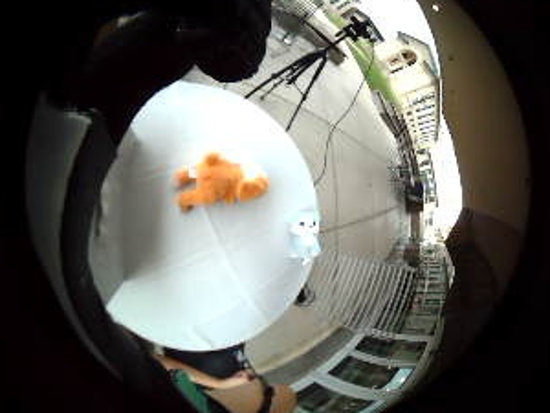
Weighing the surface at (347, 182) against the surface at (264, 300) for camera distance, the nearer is the surface at (264, 300).
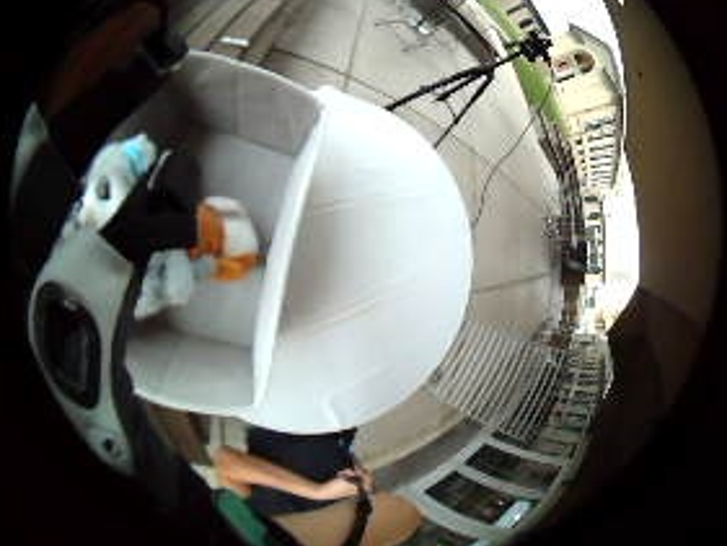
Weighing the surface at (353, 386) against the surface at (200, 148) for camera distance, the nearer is the surface at (200, 148).
